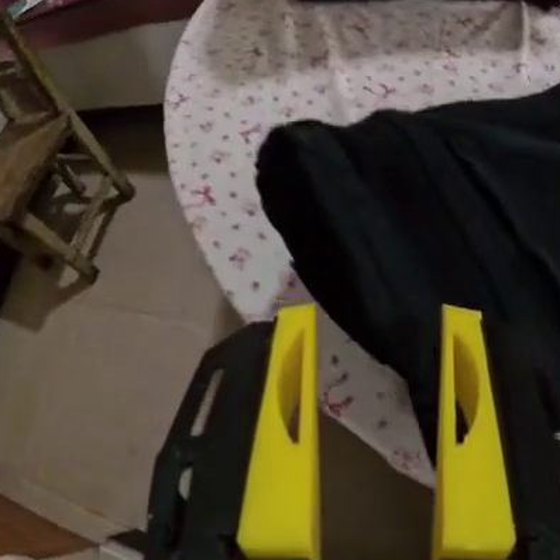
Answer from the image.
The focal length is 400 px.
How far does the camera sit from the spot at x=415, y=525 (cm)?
93.7 cm

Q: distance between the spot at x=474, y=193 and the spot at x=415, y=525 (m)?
1.039 m

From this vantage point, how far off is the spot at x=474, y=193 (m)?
0.255 m

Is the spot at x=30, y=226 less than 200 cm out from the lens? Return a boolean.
true

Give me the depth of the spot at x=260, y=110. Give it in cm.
43.5 cm

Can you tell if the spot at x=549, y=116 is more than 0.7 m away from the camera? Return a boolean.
false

